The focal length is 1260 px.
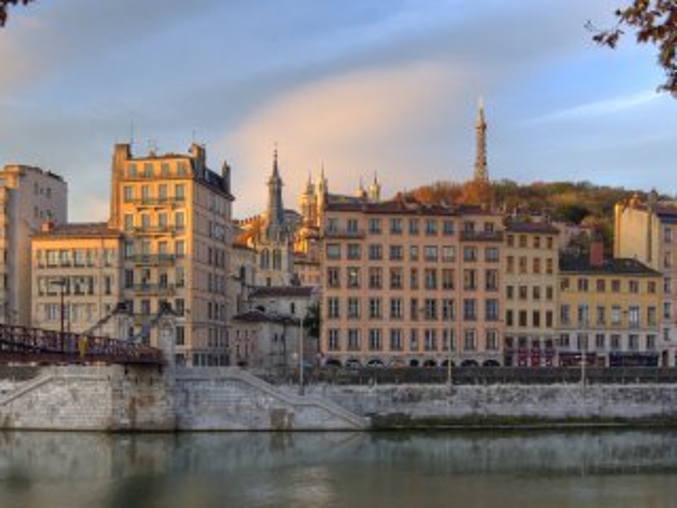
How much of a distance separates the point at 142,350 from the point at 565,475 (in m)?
23.5

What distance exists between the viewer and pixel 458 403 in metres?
61.6

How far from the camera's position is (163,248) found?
244 ft

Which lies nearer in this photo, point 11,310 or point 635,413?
point 635,413

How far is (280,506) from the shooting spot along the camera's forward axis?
121 feet

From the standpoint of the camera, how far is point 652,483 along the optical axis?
145ft

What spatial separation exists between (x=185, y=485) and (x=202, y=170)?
127 ft

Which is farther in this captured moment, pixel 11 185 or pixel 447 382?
pixel 11 185

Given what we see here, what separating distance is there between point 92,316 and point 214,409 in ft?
63.3

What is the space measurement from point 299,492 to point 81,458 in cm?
1319

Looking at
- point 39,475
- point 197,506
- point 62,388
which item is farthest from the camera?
point 62,388

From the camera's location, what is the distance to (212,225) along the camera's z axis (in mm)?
79248

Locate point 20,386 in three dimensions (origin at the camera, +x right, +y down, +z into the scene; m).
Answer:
(-14.92, 6.20, 58.84)

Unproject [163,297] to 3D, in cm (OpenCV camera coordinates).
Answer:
(-1029, 256, 7410)

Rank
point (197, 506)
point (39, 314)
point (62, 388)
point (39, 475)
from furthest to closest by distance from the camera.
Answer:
point (39, 314)
point (62, 388)
point (39, 475)
point (197, 506)

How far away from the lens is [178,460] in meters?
48.6

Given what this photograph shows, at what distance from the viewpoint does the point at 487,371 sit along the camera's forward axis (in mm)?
62502

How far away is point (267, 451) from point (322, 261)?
27.8 m

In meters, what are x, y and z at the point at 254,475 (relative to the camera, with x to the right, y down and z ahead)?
(-2.92, 7.72, 43.95)

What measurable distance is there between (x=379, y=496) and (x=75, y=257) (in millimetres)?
40184

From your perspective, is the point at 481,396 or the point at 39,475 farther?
the point at 481,396

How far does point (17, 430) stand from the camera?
2299 inches

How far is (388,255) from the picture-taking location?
3099 inches
